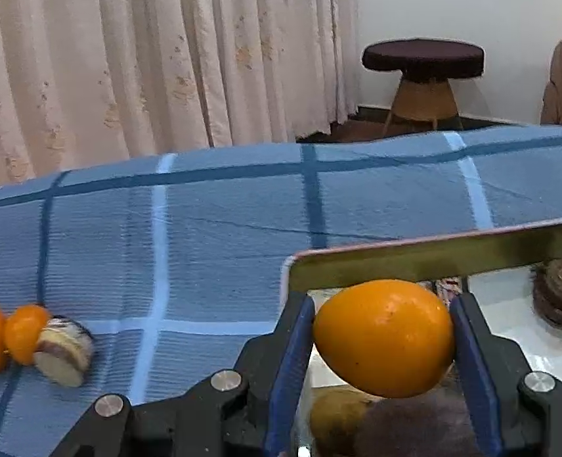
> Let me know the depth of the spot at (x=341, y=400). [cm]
15.2 cm
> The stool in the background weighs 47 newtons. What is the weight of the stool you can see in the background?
The stool weighs 47 newtons.
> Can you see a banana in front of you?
No, there is no banana in view.
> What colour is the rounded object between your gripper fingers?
It is orange.
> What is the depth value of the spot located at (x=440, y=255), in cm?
20.1 cm
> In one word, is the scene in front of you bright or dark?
Bright
